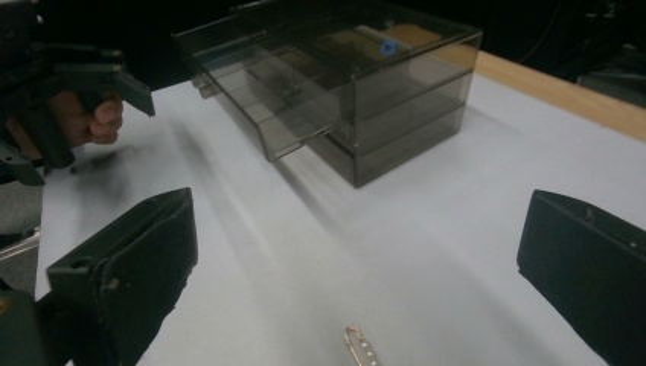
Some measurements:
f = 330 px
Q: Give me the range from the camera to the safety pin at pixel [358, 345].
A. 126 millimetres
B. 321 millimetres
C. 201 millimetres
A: C
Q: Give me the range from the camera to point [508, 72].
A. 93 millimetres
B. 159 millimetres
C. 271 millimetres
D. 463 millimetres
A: D
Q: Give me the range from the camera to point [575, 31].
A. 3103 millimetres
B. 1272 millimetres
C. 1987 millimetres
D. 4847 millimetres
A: B
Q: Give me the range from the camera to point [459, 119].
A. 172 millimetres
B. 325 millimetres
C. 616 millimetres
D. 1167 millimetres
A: B
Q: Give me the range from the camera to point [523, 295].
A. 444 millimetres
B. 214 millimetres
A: B
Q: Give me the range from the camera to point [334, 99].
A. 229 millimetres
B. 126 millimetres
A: A
